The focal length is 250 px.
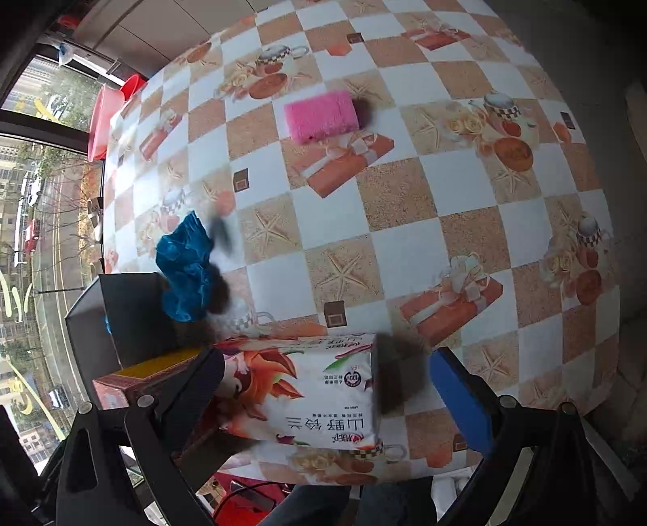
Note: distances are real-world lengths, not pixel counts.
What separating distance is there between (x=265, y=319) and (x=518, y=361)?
27.2 cm

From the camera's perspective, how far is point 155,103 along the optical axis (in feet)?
0.925

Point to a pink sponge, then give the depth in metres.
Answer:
[322, 115], 0.206 metres

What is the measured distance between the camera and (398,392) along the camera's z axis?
0.728 ft

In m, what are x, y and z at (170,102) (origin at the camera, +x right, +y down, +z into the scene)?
(-0.256, -0.287, 0.274)

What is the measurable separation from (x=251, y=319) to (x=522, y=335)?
28.7 cm

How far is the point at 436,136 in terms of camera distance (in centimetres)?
20.2

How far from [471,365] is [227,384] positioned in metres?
0.231

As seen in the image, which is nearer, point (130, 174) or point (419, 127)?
point (419, 127)

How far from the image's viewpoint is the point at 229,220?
0.841ft

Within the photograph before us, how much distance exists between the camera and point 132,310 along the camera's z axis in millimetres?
226

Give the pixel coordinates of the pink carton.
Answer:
(121, 384)

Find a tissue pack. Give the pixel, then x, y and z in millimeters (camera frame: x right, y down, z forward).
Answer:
(307, 393), at (-14, 88, 174)

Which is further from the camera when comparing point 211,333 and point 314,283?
point 211,333

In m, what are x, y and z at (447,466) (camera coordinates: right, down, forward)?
(0.141, 0.220, 0.200)

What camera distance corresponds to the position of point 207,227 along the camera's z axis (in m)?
0.264

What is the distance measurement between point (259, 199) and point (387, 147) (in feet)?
0.462

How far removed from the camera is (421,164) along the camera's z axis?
0.683 ft

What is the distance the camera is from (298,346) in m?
0.198
